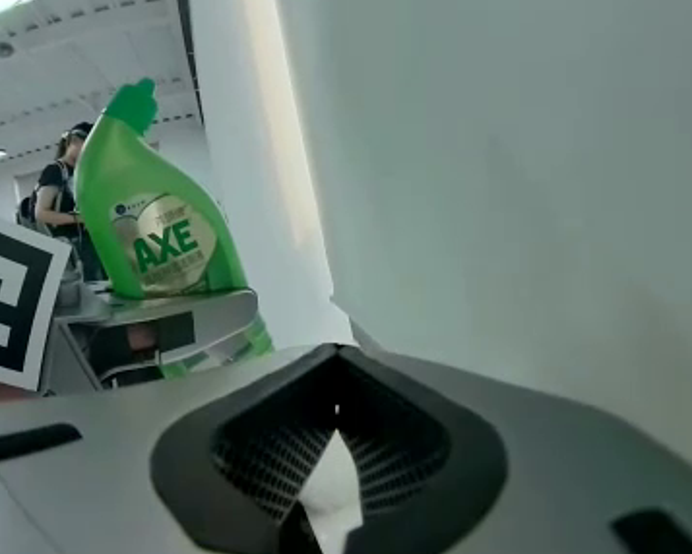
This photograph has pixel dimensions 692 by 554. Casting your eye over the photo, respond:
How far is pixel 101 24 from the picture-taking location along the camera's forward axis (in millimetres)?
1398

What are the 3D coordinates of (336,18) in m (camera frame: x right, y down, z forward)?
(-0.010, -0.322, 0.277)

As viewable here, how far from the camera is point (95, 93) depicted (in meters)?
2.544

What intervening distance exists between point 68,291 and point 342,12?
384mm

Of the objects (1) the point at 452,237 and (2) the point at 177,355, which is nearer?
(2) the point at 177,355

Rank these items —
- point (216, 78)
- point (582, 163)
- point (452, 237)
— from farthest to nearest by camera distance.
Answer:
point (216, 78) > point (452, 237) > point (582, 163)

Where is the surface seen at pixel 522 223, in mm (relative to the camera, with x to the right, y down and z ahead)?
(118, -31, 178)

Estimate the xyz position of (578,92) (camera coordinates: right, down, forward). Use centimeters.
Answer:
(12.4, -8.8, 10.9)

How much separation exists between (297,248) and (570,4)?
1.834 feet

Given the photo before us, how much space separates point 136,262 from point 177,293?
31 mm

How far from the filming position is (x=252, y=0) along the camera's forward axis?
1.382 feet

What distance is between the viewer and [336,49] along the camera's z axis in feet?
1.004

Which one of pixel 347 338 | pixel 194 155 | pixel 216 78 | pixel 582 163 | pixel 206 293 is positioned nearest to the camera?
pixel 582 163

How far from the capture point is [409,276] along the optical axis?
13.20 inches

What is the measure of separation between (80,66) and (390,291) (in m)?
3.898

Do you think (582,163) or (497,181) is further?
(497,181)

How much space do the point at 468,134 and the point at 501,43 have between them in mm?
69

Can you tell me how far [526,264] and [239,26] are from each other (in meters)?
0.653

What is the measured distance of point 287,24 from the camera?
0.411 m

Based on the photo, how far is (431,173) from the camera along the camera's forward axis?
24.4 centimetres

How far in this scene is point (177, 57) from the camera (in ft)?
7.973

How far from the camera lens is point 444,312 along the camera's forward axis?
0.967 feet

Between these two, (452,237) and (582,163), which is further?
(452,237)
